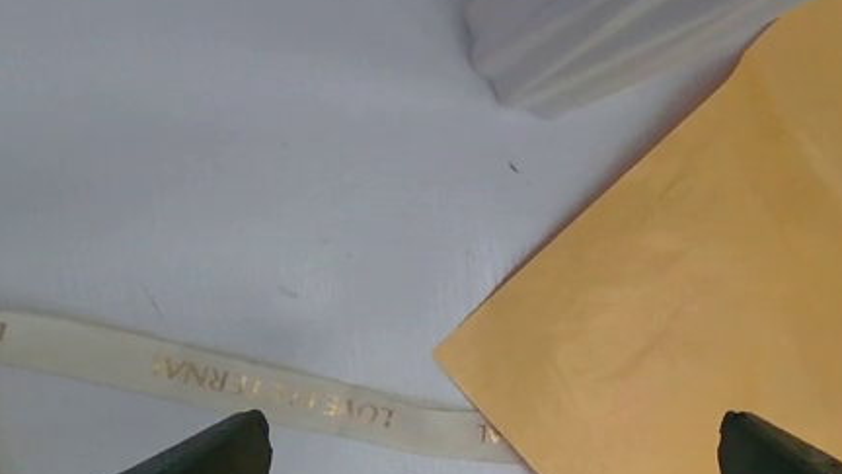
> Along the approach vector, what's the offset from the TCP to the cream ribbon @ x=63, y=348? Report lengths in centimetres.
11.4 cm
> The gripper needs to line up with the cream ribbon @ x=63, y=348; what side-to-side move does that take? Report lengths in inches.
7.0 in to the left
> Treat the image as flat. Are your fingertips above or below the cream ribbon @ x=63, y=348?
below
